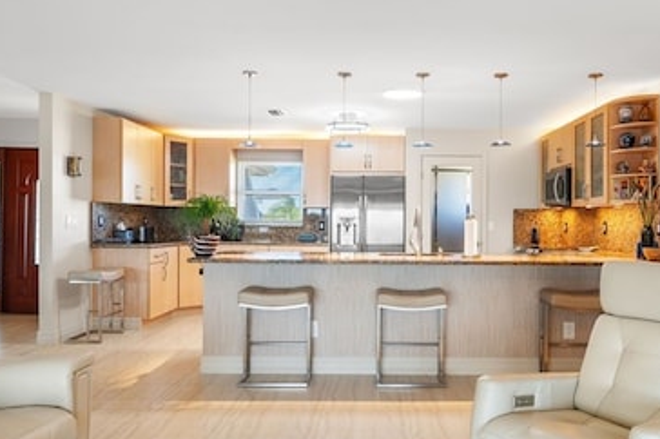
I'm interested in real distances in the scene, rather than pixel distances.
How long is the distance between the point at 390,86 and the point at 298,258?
1.88 meters

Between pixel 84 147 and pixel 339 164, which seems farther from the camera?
pixel 339 164

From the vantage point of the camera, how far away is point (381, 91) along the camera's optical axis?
5483mm

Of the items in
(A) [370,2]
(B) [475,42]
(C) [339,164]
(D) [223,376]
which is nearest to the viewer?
(A) [370,2]

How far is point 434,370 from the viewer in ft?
15.0

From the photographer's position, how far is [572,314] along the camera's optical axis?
4508mm

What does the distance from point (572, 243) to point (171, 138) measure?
559cm

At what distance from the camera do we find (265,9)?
339cm

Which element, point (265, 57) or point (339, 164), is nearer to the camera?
point (265, 57)

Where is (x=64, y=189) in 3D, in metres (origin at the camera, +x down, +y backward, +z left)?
(-0.31, -6.13, 2.70)

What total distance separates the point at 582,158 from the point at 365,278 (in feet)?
10.1

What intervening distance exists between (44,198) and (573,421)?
17.6 ft

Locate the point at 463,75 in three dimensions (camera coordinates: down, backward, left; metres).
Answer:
(-1.24, -4.78, -1.15)

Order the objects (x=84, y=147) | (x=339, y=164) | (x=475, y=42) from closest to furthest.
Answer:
(x=475, y=42) < (x=84, y=147) < (x=339, y=164)

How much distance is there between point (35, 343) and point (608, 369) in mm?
5562

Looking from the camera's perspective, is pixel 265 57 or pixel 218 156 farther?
pixel 218 156

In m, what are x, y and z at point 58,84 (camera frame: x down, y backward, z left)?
(-1.25, -5.50, 2.48)

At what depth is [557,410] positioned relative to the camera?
229 centimetres

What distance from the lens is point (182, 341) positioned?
231 inches

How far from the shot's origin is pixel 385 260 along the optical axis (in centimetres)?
440

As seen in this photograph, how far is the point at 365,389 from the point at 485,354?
1.06 metres

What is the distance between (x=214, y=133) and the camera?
8.35 metres

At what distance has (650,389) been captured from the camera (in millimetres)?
2132
